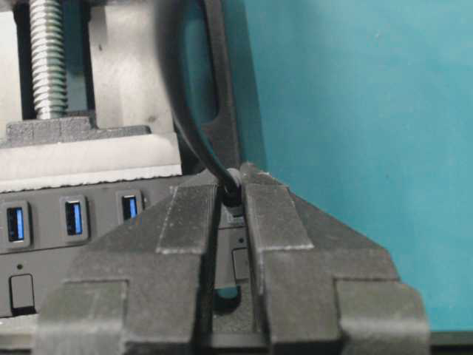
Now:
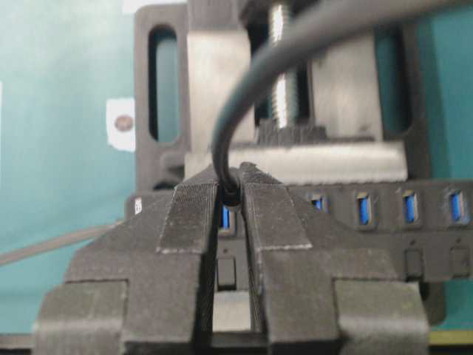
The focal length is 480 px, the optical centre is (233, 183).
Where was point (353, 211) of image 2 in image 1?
[118, 213]
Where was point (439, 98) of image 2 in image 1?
[252, 84]
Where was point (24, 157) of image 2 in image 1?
out of view
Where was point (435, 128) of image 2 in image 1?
[248, 116]
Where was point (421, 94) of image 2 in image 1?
[227, 79]
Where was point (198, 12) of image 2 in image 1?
out of view
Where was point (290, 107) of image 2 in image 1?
[52, 96]
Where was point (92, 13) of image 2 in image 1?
out of view
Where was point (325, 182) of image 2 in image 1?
[86, 181]
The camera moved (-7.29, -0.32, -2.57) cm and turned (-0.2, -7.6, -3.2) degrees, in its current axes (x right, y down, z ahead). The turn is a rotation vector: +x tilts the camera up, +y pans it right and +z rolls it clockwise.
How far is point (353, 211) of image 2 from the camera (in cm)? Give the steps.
Same point in image 1: (118, 213)
Lens distortion: small
With the camera's turn undone = (118, 213) rotated by (0.2, 7.6, 3.2) degrees = (182, 206)
Disparity in x = 182 - 353 = -171 px
Pixels from centre = 182 - 233 = -51 px
Depth = (focal length · move right - pixels from centre · move ahead) / disparity = (480 · (-7.29) - (-51) · (-2.57)) / (-171) = (-3499.2 - 131.07) / (-171) = -3630.27 / (-171) = 21.2 cm
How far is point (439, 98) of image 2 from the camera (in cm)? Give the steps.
Same point in image 1: (252, 84)
Lens distortion: small
With the camera's turn undone = (252, 84) rotated by (0.2, 7.6, 3.2) degrees = (322, 84)
Disparity in x = 322 - 439 = -117 px
Pixels from centre = 322 - 233 = 89 px
Depth = (focal length · move right - pixels from centre · move ahead) / disparity = (480 · (-7.29) - 89 · (-2.57)) / (-117) = (-3499.2 - (-228.73)) / (-117) = -3270.47 / (-117) = 28.0 cm
